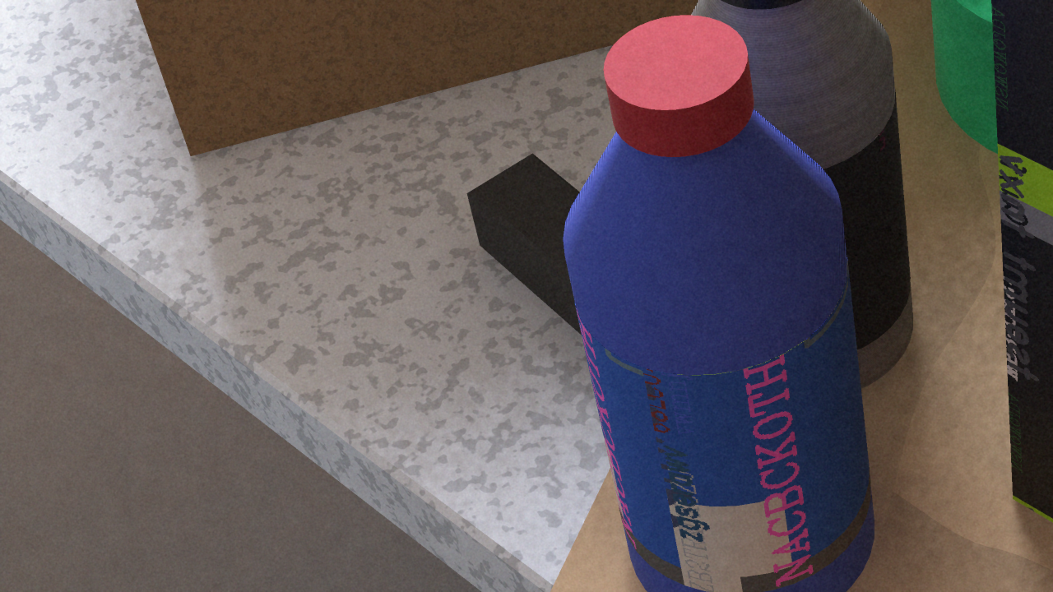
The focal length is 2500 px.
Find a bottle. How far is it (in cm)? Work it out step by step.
Pixel: (719, 328)
Edges: (579, 323), (851, 293)
Apparent size = sqrt((851 - 579)^2 + (323 - 293)^2) = 274 px
Physical size: about 6.0 cm
Depth = focal length * physical size / apparent size = 2500 * 6.0 / 274 = 54.7 cm
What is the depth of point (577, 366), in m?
0.68
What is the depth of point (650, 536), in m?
0.59
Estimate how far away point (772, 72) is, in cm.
58.2
